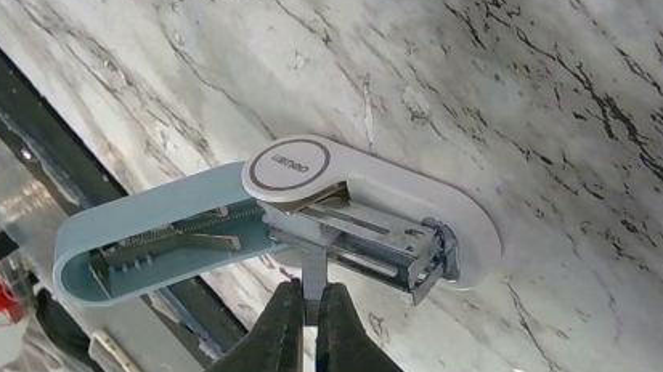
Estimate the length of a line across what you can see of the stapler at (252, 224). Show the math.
Real span: about 10.6 cm
Endpoints: (82, 212), (499, 242)
Span in the image = sqrt((499 - 82)^2 + (242 - 212)^2) = 418 px
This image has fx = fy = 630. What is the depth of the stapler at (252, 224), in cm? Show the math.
Depth = focal length * real span / span in the image = 630 * 10.6 / 418 = 16.0 cm
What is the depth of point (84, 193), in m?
0.39
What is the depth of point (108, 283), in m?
0.16
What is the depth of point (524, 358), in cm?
16.8
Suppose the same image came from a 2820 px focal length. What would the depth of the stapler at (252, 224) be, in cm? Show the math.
Depth = focal length * real span / span in the image = 2820 * 10.6 / 418 = 71.5 cm
